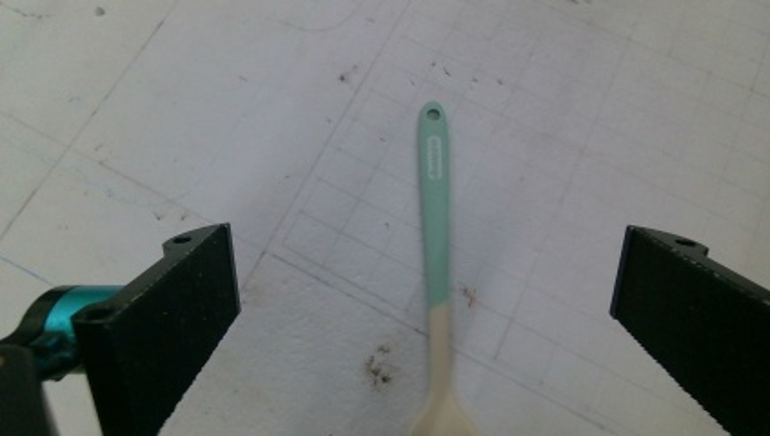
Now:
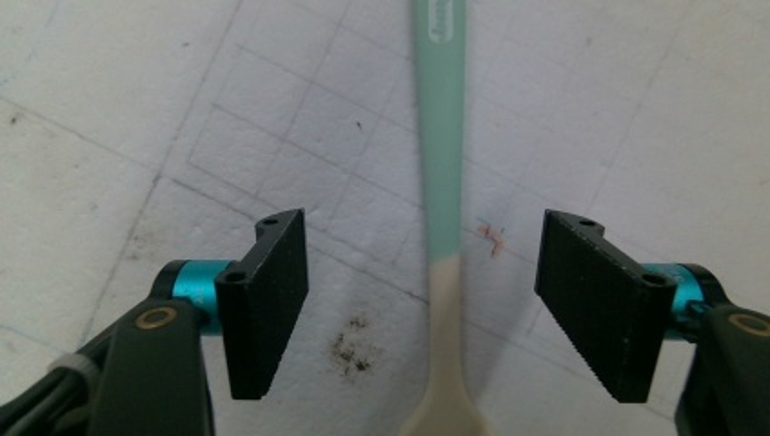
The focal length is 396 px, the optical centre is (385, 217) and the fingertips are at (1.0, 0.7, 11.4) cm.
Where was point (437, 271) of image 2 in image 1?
[434, 315]
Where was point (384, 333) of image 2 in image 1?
[400, 356]
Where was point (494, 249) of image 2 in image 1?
[470, 302]
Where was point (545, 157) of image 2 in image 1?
[500, 245]
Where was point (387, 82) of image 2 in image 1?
[404, 200]
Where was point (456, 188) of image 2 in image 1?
[445, 263]
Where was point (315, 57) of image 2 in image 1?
[361, 185]
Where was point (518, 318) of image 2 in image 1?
[488, 349]
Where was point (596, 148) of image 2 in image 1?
[531, 240]
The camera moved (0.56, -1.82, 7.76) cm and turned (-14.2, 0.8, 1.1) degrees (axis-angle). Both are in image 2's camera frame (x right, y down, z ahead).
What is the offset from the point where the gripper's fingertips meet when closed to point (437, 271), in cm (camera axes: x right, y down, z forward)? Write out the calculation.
In image 1: (434, 315)
Lens distortion: small
Without the rotation = (434, 315) rotated by (14.2, -0.8, -1.1) degrees = (428, 214)
Disparity in y = 214 - 271 = -57 px
Pixels from centre = 214 - 217 = -3 px
Depth = (focal length * move down - pixels from centre * move ahead) / disparity = (396 * (-1.82) - (-3) * 7.76) / (-57) = (-720.72 - (-23.28)) / (-57) = -697.44 / (-57) = 12.2 cm
Right of the camera = (x - centre x) * depth / focal length = (437 - 385) * 12.2 / 396 = 1.6 cm
Down from the camera = (y - centre y) * depth / focal length = (271 - 217) * 12.2 / 396 = 1.7 cm
From the fingertips = (right, down, depth) - fingertips = (1.6, 1.7, 12.2) - (1.0, 0.7, 11.4) = (0.6, 1.0, 0.8) cm
If I closed now, would that point be between the fingertips? maybe
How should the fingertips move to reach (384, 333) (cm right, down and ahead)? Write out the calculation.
In image 1: (400, 356)
Lens distortion: small
Without the rotation = (400, 356) rotated by (14.2, -0.8, -1.1) degrees = (395, 252)
Disparity in y = 252 - 333 = -81 px
Pixels from centre = 252 - 217 = 35 px
Depth = (focal length * move down - pixels from centre * move ahead) / disparity = (396 * (-1.82) - 35 * 7.76) / (-81) = (-720.72 - 271.6) / (-81) = -992.32 / (-81) = 12.3 cm
Right of the camera = (x - centre x) * depth / focal length = (384 - 385) * 12.3 / 396 = 0.0 cm
Down from the camera = (y - centre y) * depth / focal length = (333 - 217) * 12.3 / 396 = 3.6 cm
From the fingertips = (right, down, depth) - fingertips = (0.0, 3.6, 12.3) - (1.0, 0.7, 11.4) = (-1.0, 2.9, 0.9) cm
If I closed now, would that point be between the fingertips? no
